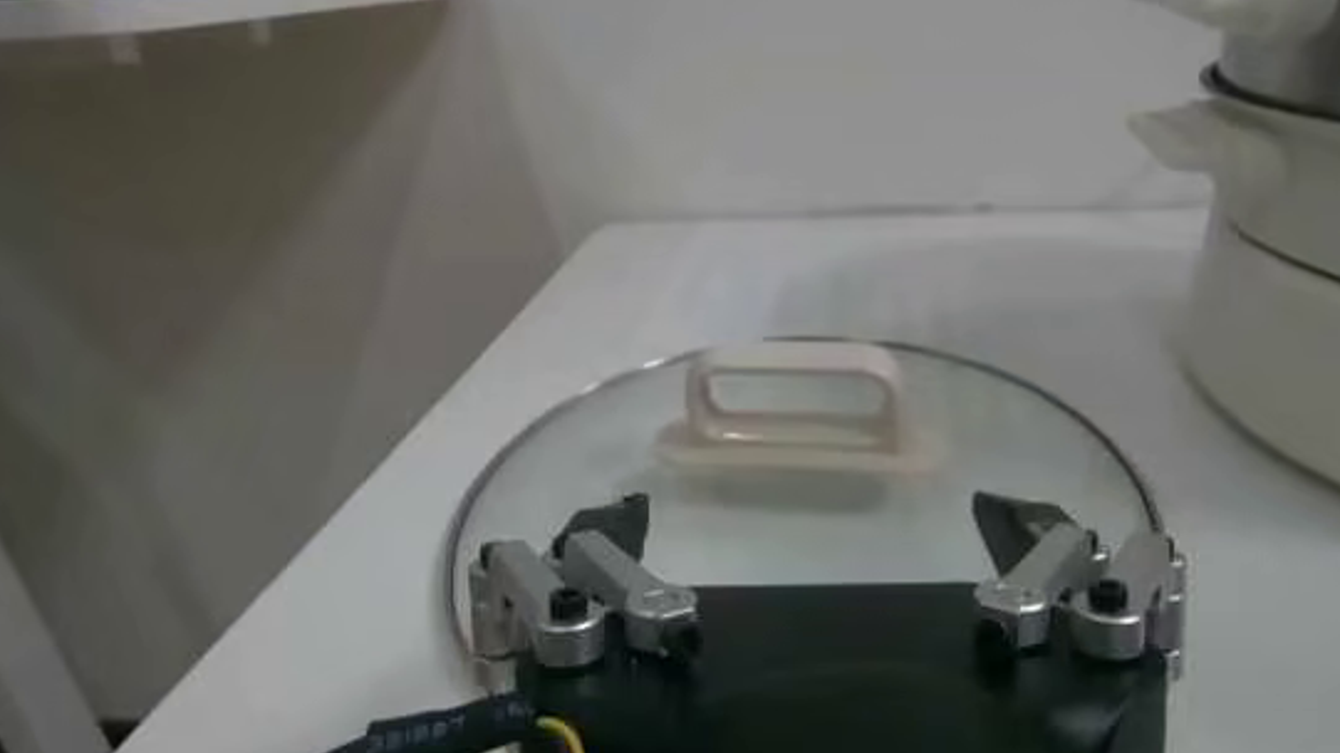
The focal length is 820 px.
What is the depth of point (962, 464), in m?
0.355
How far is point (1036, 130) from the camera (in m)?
0.647
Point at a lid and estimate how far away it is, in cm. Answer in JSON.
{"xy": [808, 449], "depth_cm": 32.0}
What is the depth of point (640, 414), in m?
0.410
